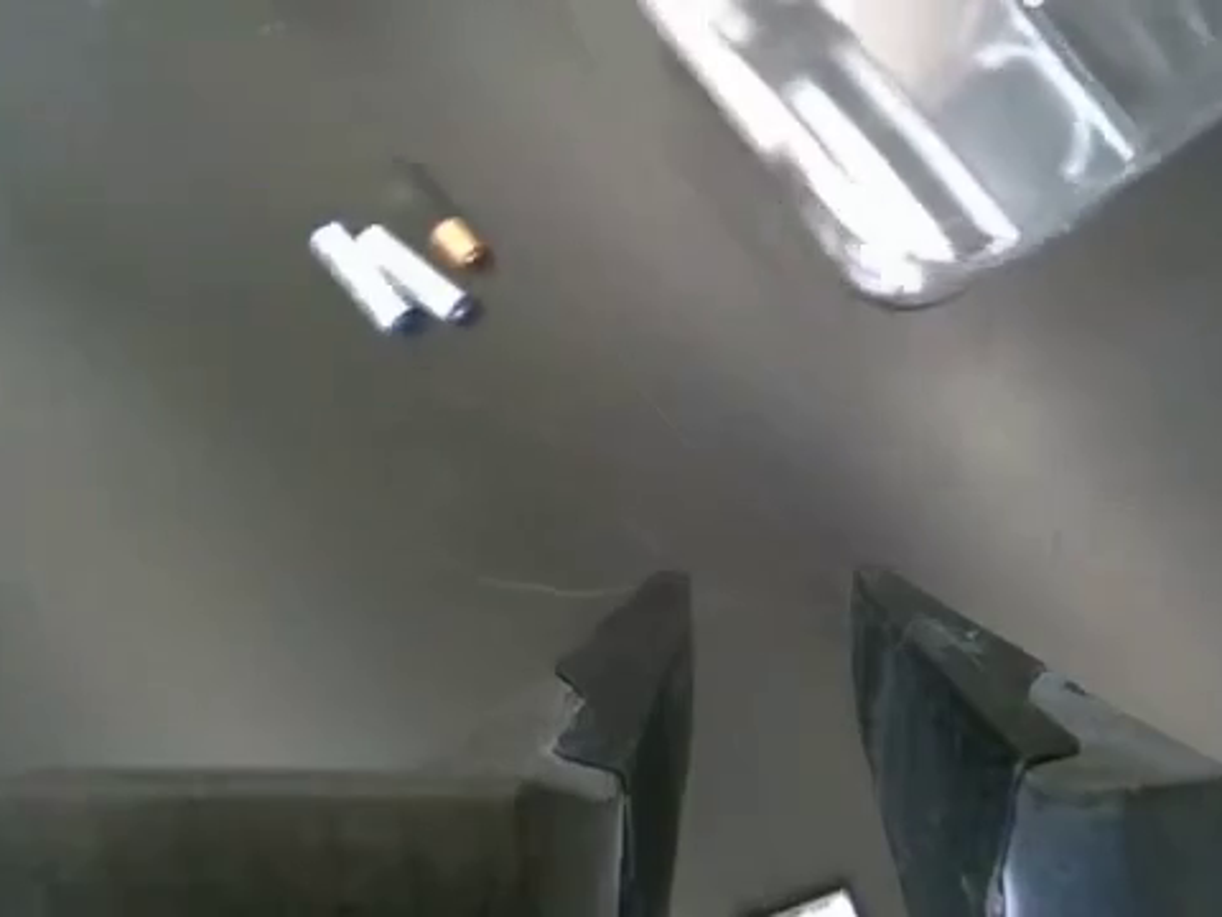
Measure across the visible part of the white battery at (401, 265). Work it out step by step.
Actual span ≈ 4.9 cm
Opposite edges: (361, 233), (468, 320)
Span in the image = √((468 − 361)² + (320 − 233)²) = 138 px
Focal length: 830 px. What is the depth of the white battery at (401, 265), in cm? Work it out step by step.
Distance = focal length × actual span / span in the image = 830 × 4.9 / 138 = 29.5 cm
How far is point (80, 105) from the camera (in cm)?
30.6
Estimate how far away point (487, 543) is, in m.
0.279
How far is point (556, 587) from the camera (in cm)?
27.5
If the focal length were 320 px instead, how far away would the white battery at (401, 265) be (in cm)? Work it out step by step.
Distance = focal length × actual span / span in the image = 320 × 4.9 / 138 = 11.4 cm
